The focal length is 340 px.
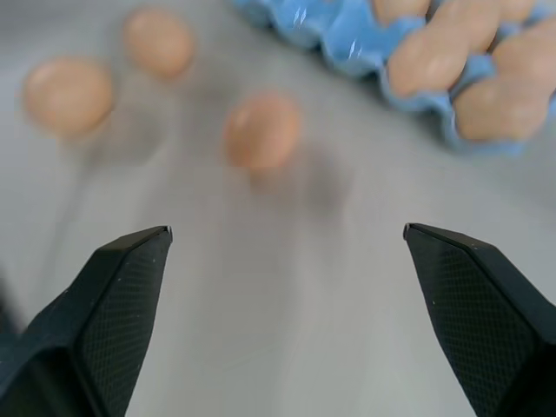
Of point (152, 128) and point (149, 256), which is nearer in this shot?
point (149, 256)

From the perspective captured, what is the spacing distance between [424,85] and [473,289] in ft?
0.575

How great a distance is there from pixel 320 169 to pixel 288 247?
0.182 feet

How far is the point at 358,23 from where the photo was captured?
9.36 inches

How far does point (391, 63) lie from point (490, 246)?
0.180 m

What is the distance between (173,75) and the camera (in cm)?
23.0

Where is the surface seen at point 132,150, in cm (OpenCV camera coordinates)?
(-8.8, -3.6, 21.3)

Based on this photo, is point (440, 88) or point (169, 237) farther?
point (440, 88)

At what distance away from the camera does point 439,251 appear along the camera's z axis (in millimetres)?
85

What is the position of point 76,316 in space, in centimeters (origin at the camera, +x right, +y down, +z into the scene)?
(-3.4, 1.9, 5.8)

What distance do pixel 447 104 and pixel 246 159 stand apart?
0.127 meters

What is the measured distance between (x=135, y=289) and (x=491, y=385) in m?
0.074

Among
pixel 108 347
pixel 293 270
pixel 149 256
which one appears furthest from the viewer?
pixel 293 270

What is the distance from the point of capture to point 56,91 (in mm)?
186

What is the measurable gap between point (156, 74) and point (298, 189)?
0.129 metres

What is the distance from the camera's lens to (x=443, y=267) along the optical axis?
8.2 centimetres

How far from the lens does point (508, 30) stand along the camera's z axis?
23.3 centimetres

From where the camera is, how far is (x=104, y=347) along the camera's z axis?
2.42 inches

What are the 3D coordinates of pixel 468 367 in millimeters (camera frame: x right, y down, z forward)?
(41, 33, 71)

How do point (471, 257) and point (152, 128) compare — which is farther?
point (152, 128)

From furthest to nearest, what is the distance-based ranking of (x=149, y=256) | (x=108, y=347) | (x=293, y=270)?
(x=293, y=270)
(x=149, y=256)
(x=108, y=347)

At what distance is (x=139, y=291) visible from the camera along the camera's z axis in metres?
0.077

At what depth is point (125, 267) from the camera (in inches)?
2.77
